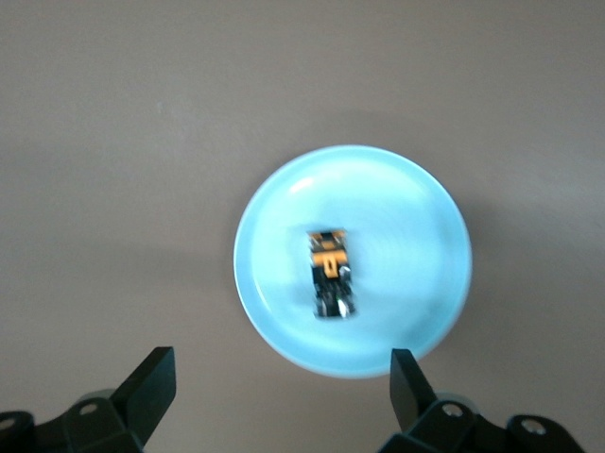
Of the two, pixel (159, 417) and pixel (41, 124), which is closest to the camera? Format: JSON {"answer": "pixel (159, 417)"}
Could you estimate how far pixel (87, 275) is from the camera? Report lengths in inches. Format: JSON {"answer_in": 12.8}
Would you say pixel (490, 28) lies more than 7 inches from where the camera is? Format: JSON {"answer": true}
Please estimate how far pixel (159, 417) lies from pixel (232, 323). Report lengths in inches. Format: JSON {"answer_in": 7.4}
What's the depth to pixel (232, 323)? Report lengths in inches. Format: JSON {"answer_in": 12.7}
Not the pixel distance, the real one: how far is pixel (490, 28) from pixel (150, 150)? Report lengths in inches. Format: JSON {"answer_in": 11.3}
